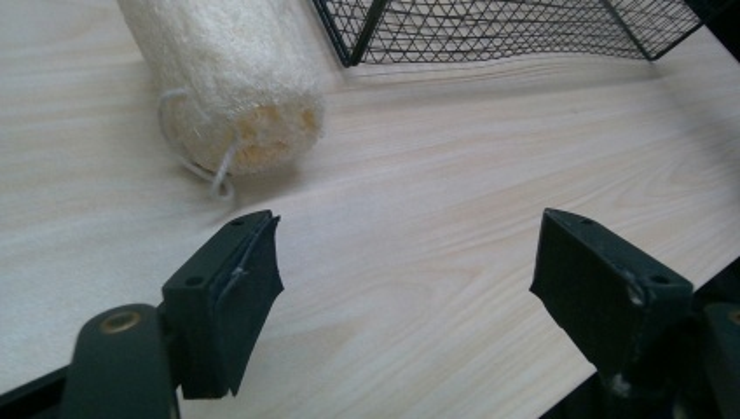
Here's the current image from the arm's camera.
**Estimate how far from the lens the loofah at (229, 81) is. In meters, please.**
0.123 m

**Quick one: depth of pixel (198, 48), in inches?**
4.9 in

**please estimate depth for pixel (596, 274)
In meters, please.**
0.075 m

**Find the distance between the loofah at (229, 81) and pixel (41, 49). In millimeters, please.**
107 mm

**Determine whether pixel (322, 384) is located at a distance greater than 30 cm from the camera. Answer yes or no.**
No

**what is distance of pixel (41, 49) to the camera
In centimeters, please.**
16.2 cm

